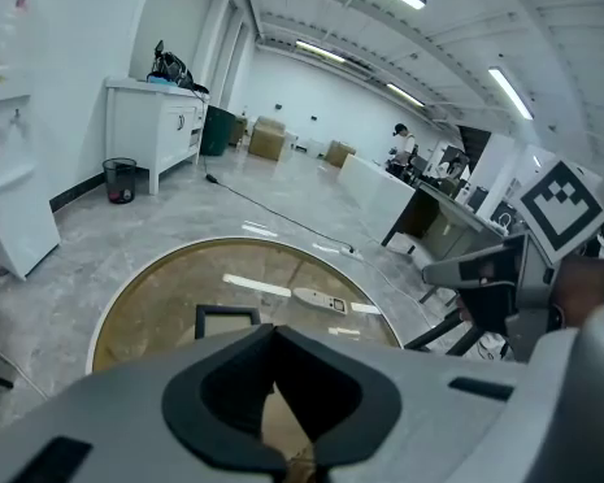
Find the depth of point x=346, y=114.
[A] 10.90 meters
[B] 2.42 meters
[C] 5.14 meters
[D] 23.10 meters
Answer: [C] 5.14 meters
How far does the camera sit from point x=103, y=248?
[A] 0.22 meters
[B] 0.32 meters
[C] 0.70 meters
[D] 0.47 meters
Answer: [C] 0.70 meters
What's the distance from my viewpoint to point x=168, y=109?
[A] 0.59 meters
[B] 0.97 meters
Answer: [B] 0.97 meters
